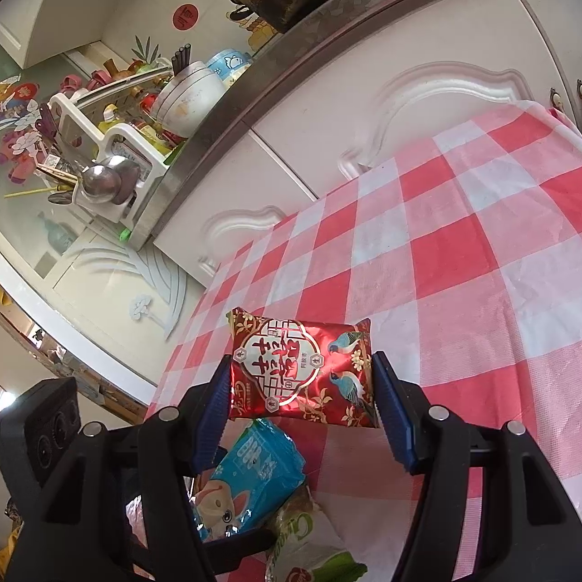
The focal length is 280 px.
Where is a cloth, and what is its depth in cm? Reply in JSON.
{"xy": [508, 273], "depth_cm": 12.0}
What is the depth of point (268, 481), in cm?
12.0
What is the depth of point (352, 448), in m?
0.13
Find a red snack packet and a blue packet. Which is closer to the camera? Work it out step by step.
Red snack packet: at (291, 368), depth ~ 10.9 cm
Blue packet: at (261, 470), depth ~ 13.2 cm
Comparison: 10.9 < 13.2
Answer: red snack packet
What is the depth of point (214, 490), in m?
0.14
